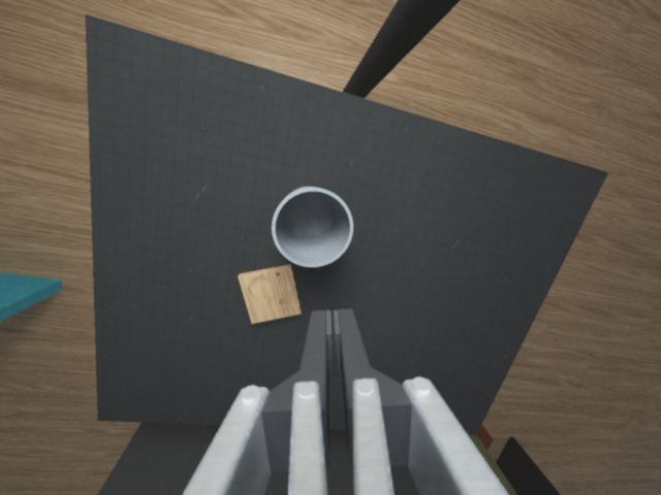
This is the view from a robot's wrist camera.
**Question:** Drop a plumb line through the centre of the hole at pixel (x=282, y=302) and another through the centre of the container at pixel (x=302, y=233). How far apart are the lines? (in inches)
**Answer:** approximately 6.0 inches

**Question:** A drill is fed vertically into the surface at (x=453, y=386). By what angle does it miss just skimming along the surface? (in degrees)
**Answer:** approximately 90 degrees

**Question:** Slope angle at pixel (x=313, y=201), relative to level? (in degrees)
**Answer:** approximately 0 degrees

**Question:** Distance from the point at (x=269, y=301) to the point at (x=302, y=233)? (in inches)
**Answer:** approximately 4.9 inches

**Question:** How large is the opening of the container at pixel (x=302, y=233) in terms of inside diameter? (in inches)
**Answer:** approximately 3.4 inches

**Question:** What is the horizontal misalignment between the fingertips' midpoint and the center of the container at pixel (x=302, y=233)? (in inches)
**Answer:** approximately 0.2 inches

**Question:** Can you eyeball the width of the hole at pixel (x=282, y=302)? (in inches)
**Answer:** approximately 0.5 inches

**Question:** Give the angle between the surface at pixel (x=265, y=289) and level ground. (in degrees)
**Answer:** approximately 1 degree

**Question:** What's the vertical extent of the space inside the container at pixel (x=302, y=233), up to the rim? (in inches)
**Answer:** approximately 3.9 inches

